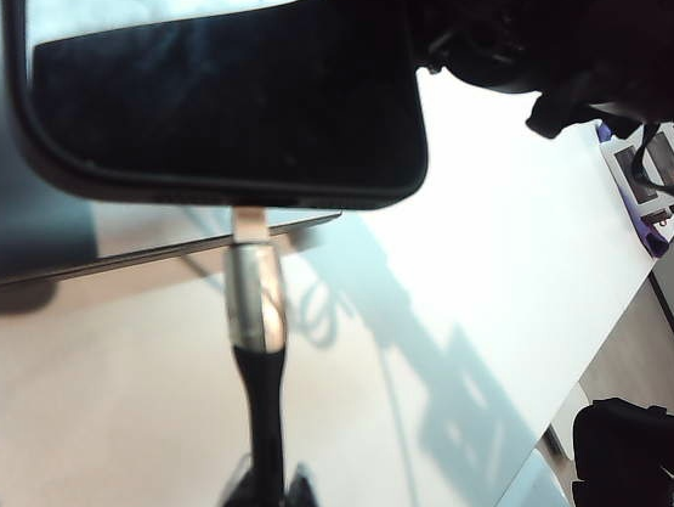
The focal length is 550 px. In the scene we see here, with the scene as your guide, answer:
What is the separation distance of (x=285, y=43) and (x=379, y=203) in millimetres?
35

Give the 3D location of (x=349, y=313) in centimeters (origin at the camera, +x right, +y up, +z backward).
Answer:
(0.7, -3.2, -29.7)

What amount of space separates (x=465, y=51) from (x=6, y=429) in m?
0.174

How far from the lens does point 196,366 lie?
212 mm

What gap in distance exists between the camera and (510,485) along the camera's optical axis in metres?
0.359

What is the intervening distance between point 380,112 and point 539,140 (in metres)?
0.672

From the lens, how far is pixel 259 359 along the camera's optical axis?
91mm

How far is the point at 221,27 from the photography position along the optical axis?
9.7cm

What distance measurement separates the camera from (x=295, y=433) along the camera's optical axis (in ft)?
0.782

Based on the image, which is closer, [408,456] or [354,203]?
[354,203]

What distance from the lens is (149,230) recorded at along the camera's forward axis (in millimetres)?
197

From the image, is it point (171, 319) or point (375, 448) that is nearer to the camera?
point (171, 319)

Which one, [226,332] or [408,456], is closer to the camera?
[226,332]

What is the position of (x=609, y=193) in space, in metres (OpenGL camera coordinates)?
(0.449, 0.098, -0.926)

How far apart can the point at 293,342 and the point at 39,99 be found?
0.624ft

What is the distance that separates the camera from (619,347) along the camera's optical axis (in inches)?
120.98

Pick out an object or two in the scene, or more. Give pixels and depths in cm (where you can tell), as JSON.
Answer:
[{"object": "charging cable", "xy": [262, 396]}, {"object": "phone", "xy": [221, 105], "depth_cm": 9.3}]

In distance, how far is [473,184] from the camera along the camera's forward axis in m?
0.497
